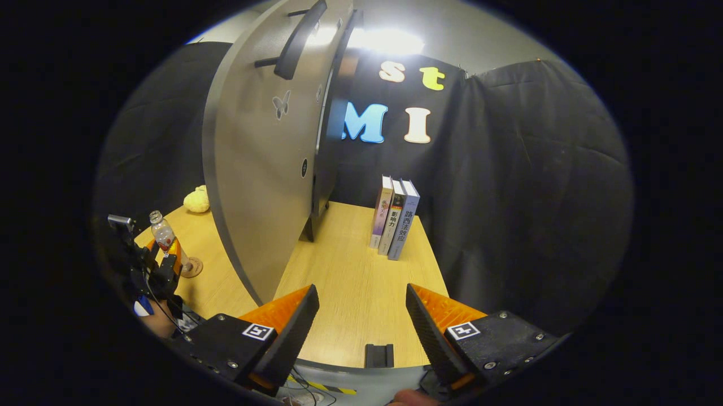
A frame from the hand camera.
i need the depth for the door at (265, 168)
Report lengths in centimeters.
Maybe 19.0cm.
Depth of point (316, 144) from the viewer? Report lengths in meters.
Close to 0.398m.
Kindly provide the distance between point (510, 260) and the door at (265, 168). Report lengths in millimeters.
That's roughly 910mm.
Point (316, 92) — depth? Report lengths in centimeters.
The camera is 27.6cm from point (316, 92).
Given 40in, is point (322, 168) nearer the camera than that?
yes
